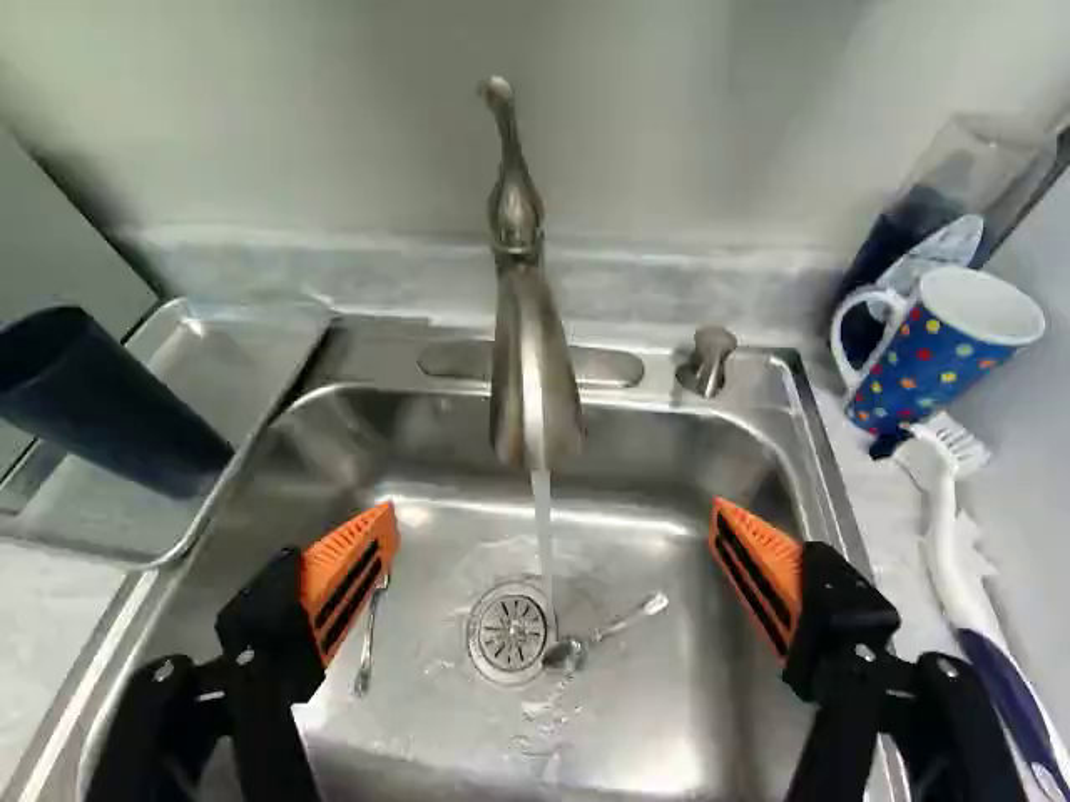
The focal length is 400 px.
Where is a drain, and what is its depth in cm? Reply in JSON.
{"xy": [510, 627], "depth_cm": 50.1}
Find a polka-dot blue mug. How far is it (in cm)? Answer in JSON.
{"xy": [963, 321], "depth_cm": 29.0}
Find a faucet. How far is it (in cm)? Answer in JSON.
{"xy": [537, 425], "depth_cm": 19.4}
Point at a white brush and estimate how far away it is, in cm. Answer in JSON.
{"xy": [942, 455], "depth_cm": 33.8}
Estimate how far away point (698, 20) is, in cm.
29.4
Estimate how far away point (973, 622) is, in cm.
28.5
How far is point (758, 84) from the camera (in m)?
0.321
